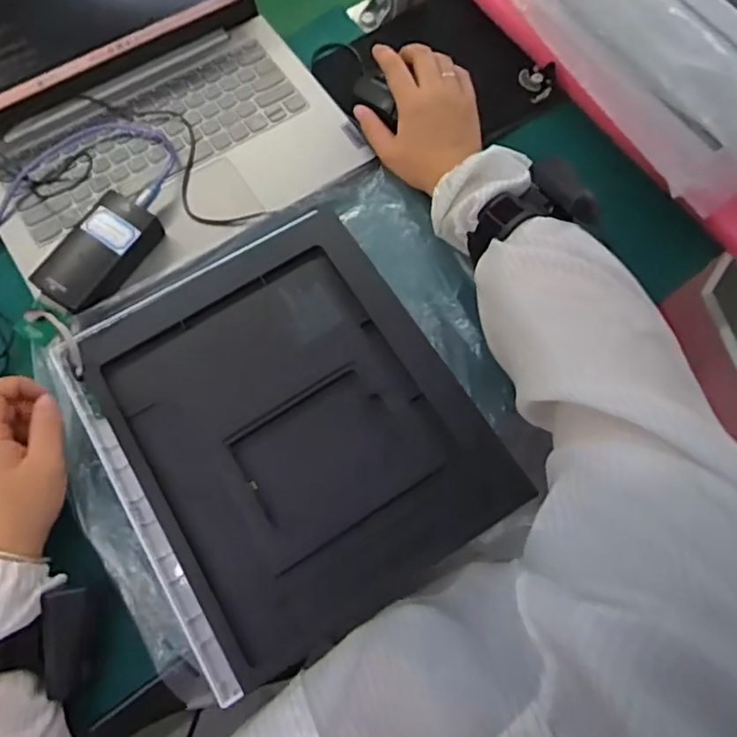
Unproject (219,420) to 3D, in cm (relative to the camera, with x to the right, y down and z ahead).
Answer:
(-11.8, 4.1, 45.0)

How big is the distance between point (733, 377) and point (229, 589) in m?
0.953

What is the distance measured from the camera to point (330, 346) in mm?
462

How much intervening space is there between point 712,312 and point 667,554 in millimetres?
954

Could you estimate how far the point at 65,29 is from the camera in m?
0.523

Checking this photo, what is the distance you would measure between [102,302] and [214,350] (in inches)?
4.10

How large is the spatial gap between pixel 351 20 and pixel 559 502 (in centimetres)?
56.0

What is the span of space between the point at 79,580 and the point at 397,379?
0.280 metres

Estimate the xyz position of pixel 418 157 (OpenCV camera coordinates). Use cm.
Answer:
(4.5, -18.9, 50.8)

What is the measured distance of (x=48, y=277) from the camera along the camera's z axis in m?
0.455

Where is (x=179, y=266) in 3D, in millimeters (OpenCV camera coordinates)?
(-164, -88, 492)

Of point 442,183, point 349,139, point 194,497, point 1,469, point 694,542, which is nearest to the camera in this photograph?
point 694,542

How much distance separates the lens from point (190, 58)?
56.8cm

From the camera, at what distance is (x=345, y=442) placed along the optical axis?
43.6cm

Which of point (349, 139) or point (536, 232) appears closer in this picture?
point (536, 232)

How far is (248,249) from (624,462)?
34.7 cm

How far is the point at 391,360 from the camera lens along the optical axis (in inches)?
18.00

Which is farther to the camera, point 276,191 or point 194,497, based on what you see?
point 276,191

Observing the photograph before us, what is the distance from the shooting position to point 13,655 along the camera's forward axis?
0.375m

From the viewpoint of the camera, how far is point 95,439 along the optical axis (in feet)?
1.473

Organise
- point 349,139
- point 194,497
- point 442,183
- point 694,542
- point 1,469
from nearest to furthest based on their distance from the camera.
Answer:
point 694,542, point 1,469, point 194,497, point 442,183, point 349,139

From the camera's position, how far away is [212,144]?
537 mm

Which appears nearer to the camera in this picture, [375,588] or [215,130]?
[375,588]
